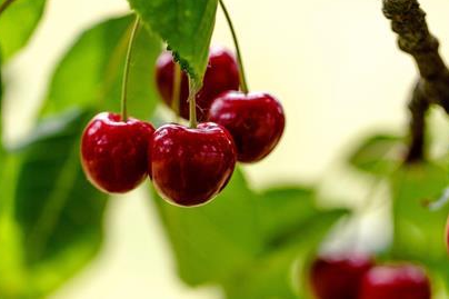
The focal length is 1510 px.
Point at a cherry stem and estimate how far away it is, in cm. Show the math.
Position in the image: (128, 68)
Edges: (122, 118), (136, 16)
Apparent size = √((136 - 122)² + (118 - 16)²) = 103 px
Real size ≈ 2.9 cm
Distance from the camera = focal length × real size / apparent size = 1510 × 2.9 / 103 = 42.5 cm
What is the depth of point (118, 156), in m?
0.408
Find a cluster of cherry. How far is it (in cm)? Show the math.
Position in the image: (179, 143)
Edges: (86, 172), (279, 103)
Apparent size = √((279 - 86)² + (172 - 103)²) = 205 px
Real size ≈ 5.6 cm
Distance from the camera = focal length × real size / apparent size = 1510 × 5.6 / 205 = 41.2 cm
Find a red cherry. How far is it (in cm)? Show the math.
Position in the image: (191, 162)
Edges: (152, 179), (233, 143)
Apparent size = √((233 - 152)² + (179 - 143)²) = 89 px
Real size ≈ 2.3 cm
Distance from the camera = focal length × real size / apparent size = 1510 × 2.3 / 89 = 39.0 cm
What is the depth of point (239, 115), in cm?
41.3
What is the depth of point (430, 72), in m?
0.433
